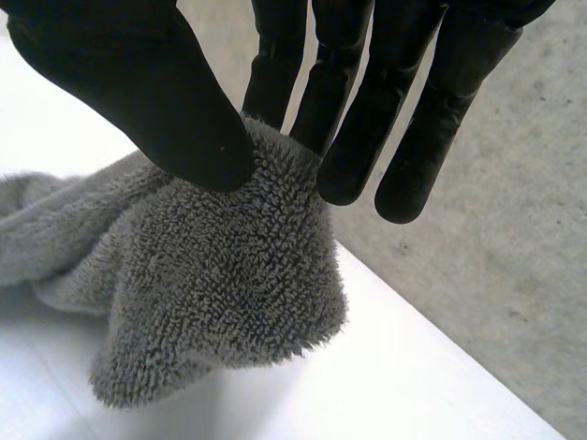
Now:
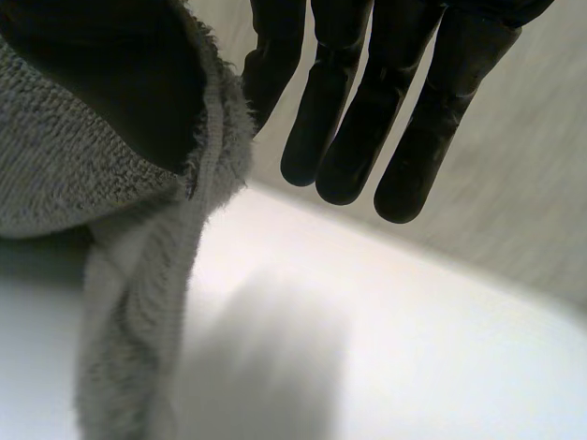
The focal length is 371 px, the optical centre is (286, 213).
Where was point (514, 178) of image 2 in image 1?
[560, 327]
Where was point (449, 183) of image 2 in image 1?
[496, 307]
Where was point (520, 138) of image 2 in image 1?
[578, 295]
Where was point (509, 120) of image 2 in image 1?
[572, 276]
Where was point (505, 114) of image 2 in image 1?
[569, 269]
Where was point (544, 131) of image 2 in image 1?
out of view
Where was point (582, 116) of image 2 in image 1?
out of view
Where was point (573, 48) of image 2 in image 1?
out of view
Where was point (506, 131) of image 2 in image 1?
[566, 284]
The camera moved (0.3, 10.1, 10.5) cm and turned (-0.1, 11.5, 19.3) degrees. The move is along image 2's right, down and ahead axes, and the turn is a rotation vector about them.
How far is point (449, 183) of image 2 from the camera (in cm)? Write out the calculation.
Match in image 1: (496, 307)
Lens distortion: small
Without the rotation = (496, 307) rotated by (0.1, -11.5, -19.3) degrees = (424, 242)
Disparity in y = 242 − 183 = 59 px
Pixels from centre = 242 − 213 = 29 px
Depth = (focal length × move down − pixels from centre × move ahead) ÷ disparity = (371 × 10.1 − 29 × 10.5) ÷ 59 = (3747.1 − 304.5) ÷ 59 = 3442.6 ÷ 59 = 58.3 cm
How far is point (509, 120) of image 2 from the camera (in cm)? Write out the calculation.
Match in image 1: (572, 276)
Lens distortion: small
Without the rotation = (572, 276) rotated by (0.1, -11.5, -19.3) degrees = (473, 193)
Disparity in y = 193 − 120 = 73 px
Pixels from centre = 193 − 213 = -20 px
Depth = (focal length × move down − pixels from centre × move ahead) ÷ disparity = (371 × 10.1 − (-20) × 10.5) ÷ 73 = (3747.1 − (-210)) ÷ 73 = 3957.1 ÷ 73 = 54.2 cm
